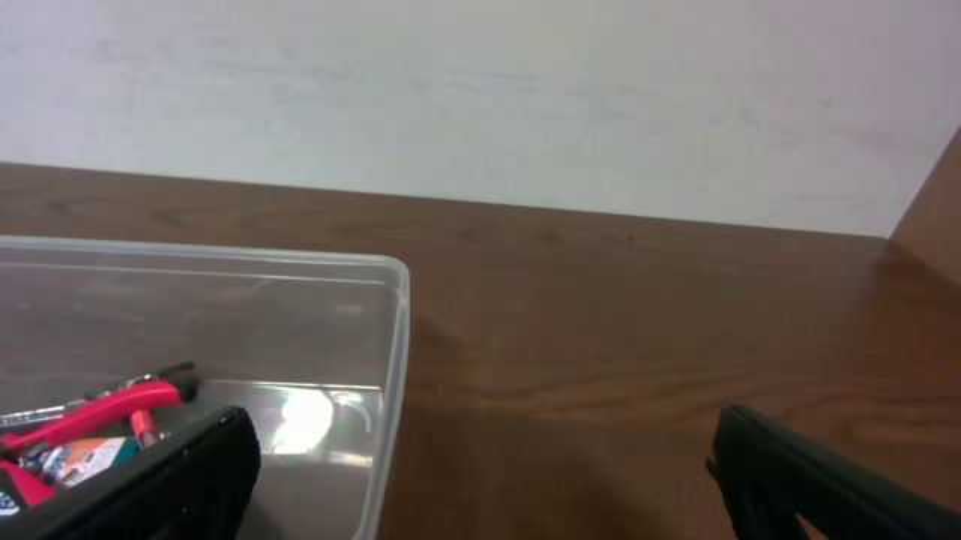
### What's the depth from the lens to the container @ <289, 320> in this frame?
Around 298 mm.

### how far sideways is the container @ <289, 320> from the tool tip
Something like 116 mm left.

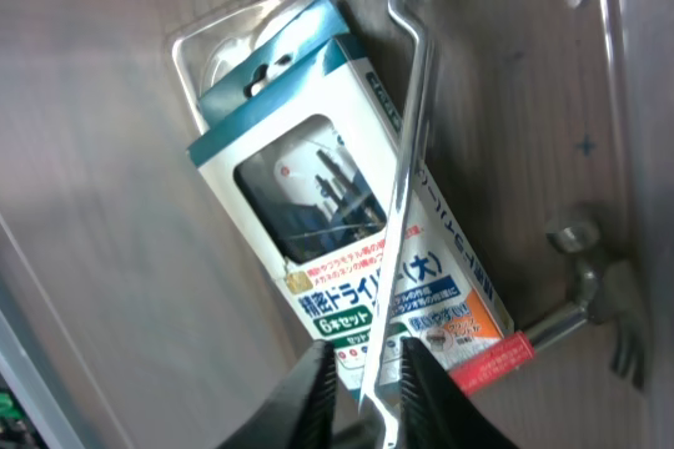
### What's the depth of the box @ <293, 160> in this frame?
Around 145 mm.

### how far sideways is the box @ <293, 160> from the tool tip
Something like 24 mm left.

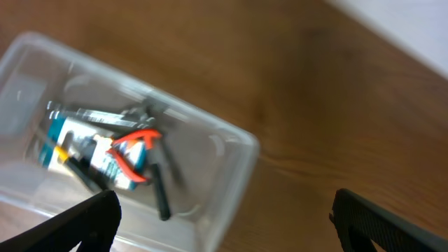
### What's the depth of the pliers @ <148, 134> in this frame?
Around 341 mm.

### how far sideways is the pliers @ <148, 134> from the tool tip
Something like 112 mm left.

